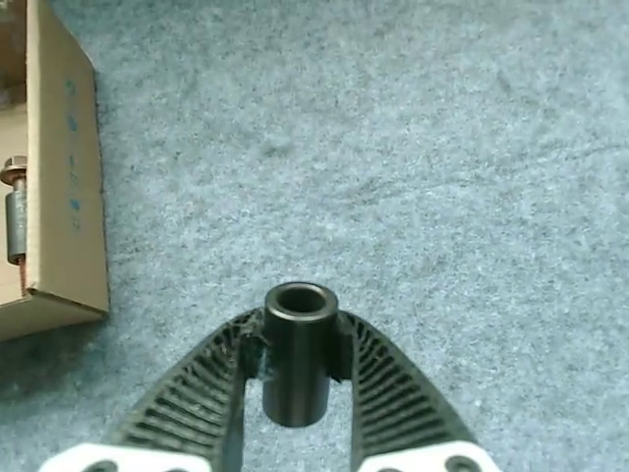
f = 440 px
The scene depth at the box near (59, 197) is 0.189 meters.
The scene depth at the black sleeve near (300, 355) is 0.112 meters.
The scene depth at point (113, 38) is 0.265 meters.
The scene depth at point (28, 61) is 0.196 meters.
The scene depth at point (102, 169) is 0.237 meters.
The scene depth at point (86, 200) is 0.213 meters.
The range from the camera to point (64, 378) is 0.203 meters.
